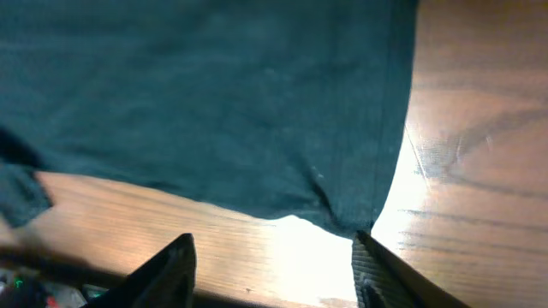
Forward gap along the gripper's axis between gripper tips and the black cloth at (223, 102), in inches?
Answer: About 4.1 in
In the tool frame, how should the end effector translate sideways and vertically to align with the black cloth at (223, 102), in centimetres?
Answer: Left 3.1 cm / up 2.6 cm
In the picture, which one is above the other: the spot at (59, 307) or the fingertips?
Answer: The fingertips
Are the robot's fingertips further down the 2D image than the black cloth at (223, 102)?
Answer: Yes
